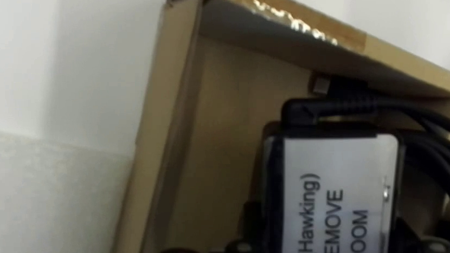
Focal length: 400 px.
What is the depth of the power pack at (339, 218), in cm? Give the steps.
Real span ≈ 4.7 cm
Edges: (263, 216), (392, 221)
Span in pixels = sqrt((392 - 263)^2 + (221 - 216)^2) = 129 px
Depth = focal length * real span / span in pixels = 400 * 4.7 / 129 = 14.6 cm
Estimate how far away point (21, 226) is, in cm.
14.7
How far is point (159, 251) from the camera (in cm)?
17.3
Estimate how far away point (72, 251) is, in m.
0.16
